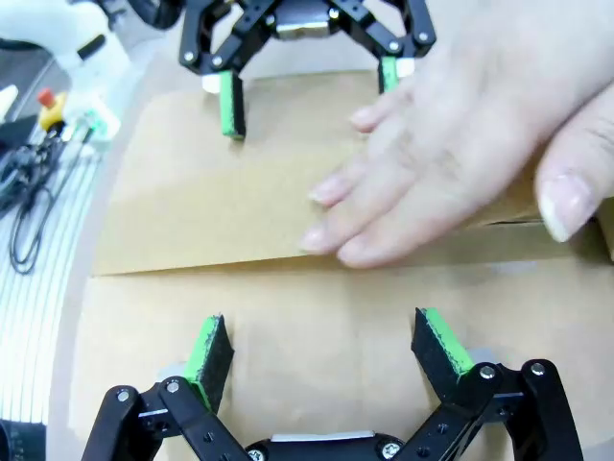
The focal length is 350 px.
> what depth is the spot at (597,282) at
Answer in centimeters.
14.3 centimeters or so.
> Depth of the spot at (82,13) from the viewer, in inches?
The depth is 14.9 inches.
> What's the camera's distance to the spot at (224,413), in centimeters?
14.5 centimeters, roughly.
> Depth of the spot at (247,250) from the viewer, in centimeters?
17.4 centimeters from the camera.
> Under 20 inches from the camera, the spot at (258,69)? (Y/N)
Y.
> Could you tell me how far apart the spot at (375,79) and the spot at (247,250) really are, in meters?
0.148 meters or so.
